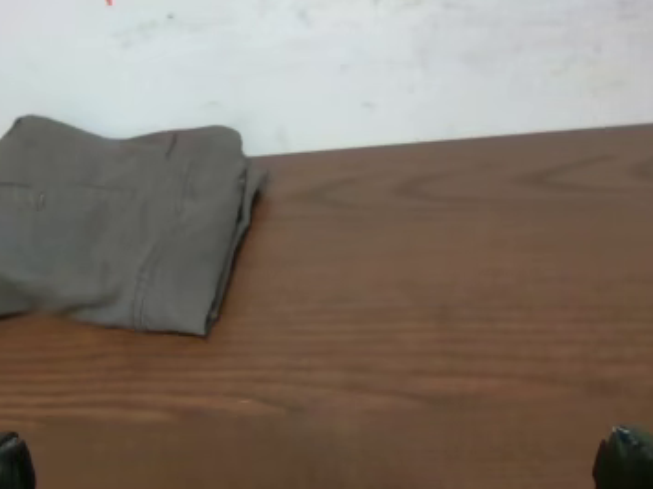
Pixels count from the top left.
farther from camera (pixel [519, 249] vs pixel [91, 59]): pixel [91, 59]
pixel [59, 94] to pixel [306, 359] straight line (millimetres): 376
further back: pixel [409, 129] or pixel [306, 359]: pixel [409, 129]
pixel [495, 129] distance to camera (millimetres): 585
